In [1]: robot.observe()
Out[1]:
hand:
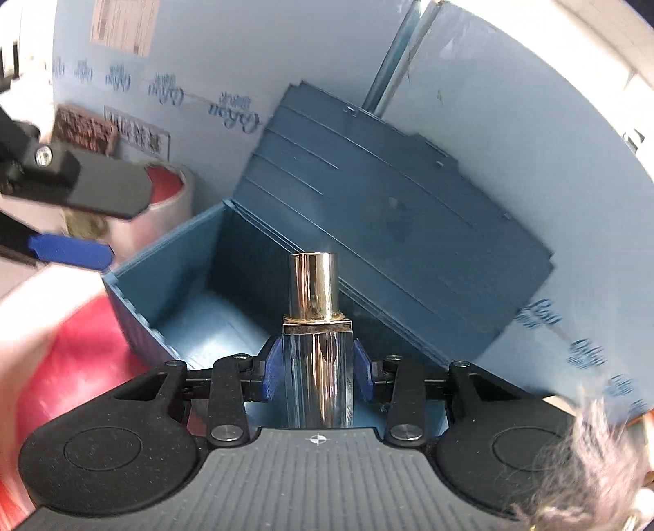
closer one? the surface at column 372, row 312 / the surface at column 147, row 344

surface at column 147, row 344

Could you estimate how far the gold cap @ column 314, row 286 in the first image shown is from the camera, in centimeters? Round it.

14

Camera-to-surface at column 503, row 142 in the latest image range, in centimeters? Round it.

13

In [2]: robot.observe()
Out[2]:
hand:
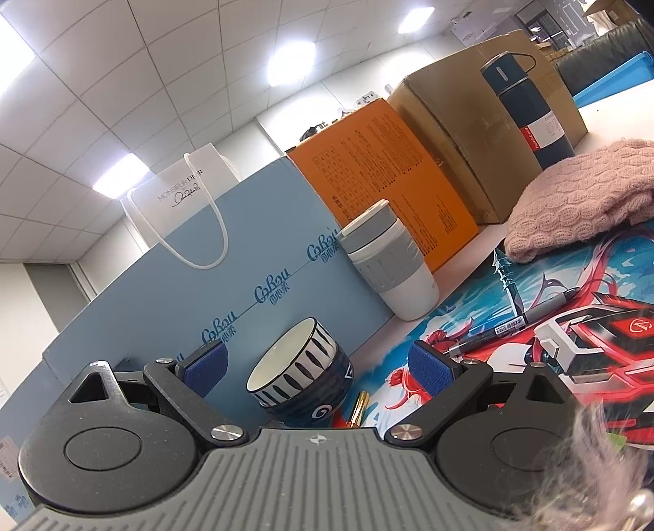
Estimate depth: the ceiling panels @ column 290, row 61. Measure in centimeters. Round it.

291

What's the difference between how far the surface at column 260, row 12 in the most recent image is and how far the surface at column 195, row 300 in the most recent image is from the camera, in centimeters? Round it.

145

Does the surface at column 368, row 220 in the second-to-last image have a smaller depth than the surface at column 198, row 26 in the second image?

Yes.

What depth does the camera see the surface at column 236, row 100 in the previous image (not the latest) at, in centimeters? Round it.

21

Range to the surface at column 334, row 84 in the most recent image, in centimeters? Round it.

392

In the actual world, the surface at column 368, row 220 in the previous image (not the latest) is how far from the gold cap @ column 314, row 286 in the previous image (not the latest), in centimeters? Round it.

6

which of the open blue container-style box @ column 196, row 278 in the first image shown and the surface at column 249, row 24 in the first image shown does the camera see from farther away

open blue container-style box @ column 196, row 278 in the first image shown

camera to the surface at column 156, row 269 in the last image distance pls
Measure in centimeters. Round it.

34

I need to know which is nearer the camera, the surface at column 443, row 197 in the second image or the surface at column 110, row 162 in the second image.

surface at column 443, row 197 in the second image

